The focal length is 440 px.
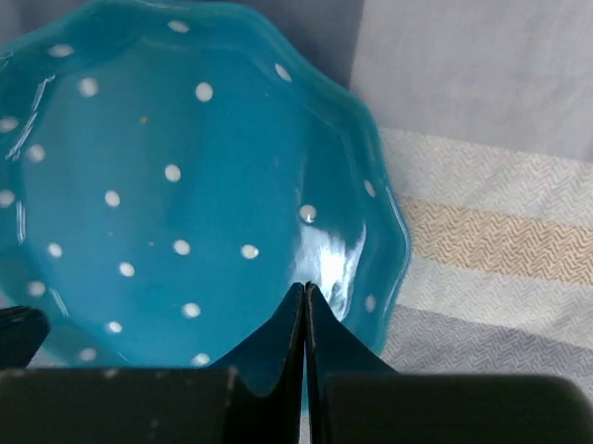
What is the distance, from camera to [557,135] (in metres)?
0.172

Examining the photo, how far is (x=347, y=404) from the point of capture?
0.040 meters

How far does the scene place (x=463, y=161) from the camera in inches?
7.15

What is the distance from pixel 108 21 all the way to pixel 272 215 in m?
0.099

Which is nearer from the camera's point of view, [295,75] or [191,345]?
[295,75]

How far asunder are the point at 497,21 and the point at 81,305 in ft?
0.753

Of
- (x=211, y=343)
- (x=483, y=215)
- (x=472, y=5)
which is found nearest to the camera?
(x=472, y=5)

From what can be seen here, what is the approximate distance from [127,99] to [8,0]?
67 mm

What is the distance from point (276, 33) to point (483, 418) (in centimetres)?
15.7

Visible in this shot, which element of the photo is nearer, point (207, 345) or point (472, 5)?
point (472, 5)

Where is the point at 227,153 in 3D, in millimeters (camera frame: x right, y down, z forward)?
(-30, -30, 190)

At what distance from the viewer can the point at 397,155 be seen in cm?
18.5

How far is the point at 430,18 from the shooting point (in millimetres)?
166

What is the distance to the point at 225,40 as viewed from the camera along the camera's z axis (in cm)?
17.3

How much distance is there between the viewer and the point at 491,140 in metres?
0.177

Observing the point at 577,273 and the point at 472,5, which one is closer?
the point at 472,5

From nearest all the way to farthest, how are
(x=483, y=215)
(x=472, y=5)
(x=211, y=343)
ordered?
(x=472, y=5)
(x=483, y=215)
(x=211, y=343)

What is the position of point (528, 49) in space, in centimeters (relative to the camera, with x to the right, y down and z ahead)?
(8.8, -6.5, 16.4)

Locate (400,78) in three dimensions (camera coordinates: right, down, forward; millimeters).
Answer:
(41, -57, 175)

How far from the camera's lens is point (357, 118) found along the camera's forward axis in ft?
0.565

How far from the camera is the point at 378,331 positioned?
0.193 metres

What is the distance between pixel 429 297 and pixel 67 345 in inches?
7.06

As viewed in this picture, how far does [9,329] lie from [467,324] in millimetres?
186
